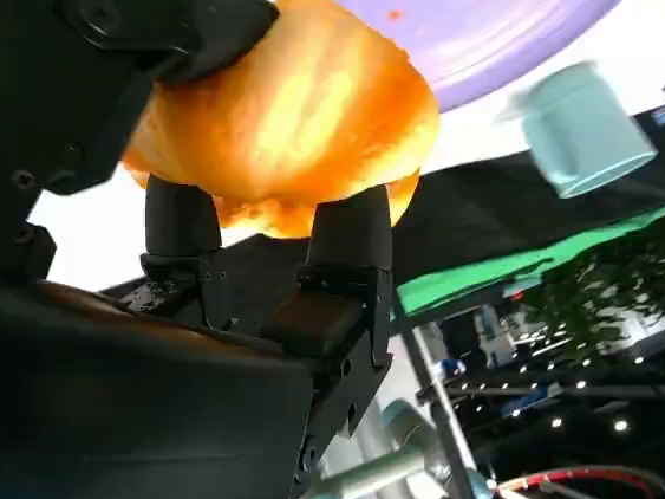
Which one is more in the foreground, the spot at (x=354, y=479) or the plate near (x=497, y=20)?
plate near (x=497, y=20)
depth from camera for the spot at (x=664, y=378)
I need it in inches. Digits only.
179.7
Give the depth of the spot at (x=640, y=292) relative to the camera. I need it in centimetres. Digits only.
380.9
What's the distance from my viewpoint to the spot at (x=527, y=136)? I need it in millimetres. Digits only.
423
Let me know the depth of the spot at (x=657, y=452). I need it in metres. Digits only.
4.500
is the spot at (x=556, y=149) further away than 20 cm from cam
yes
